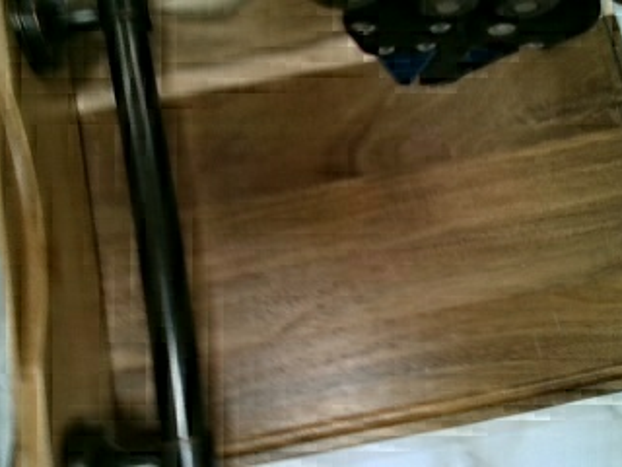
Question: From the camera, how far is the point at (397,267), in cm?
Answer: Its depth is about 35 cm.

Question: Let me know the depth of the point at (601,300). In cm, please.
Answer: I'd say 35 cm.

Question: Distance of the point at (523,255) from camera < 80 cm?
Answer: Yes.

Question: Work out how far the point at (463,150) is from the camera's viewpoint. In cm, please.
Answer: The point at (463,150) sits about 36 cm away.

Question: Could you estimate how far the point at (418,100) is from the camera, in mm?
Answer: It's about 369 mm away.

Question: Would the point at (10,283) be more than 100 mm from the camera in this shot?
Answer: Yes.

